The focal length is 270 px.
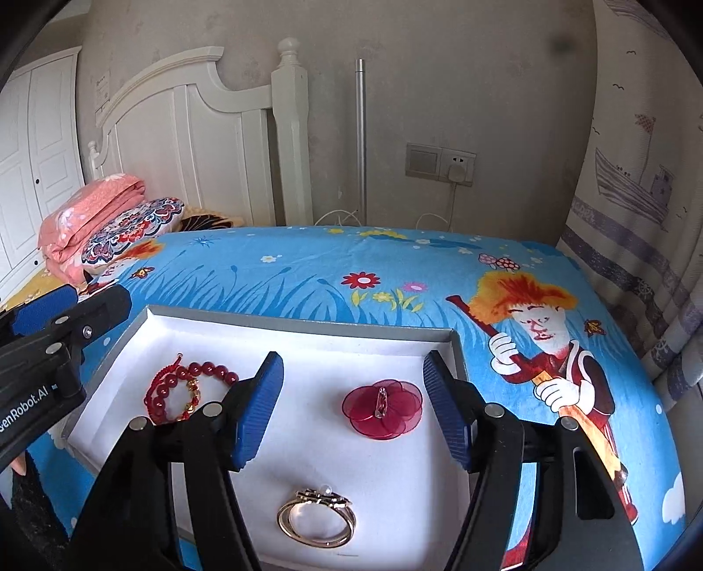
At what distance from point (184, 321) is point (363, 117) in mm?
540

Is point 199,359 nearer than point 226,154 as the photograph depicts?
Yes

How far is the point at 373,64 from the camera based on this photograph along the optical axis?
19.30 inches

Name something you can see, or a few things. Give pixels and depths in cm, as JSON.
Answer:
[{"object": "blue cartoon bedsheet", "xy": [307, 281], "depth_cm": 30.2}]

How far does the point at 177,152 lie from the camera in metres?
0.74

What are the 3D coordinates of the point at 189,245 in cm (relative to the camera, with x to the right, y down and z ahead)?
(-25.7, -7.0, 36.5)

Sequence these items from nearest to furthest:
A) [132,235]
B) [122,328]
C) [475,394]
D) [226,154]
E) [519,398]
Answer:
1. [475,394]
2. [519,398]
3. [122,328]
4. [132,235]
5. [226,154]

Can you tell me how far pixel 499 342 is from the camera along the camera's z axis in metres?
0.22

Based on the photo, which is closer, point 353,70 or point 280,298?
point 280,298

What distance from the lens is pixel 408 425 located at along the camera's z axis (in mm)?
144

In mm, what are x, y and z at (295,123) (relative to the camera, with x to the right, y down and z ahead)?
(-148, -423, 582)

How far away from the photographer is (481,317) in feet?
0.82

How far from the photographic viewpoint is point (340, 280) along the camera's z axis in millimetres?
300

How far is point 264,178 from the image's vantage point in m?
0.72

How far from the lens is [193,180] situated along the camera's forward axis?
79.2 centimetres

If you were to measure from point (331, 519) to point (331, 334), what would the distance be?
0.440ft

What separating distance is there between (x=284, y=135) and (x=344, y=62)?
25.4 centimetres

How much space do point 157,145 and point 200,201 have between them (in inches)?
13.26
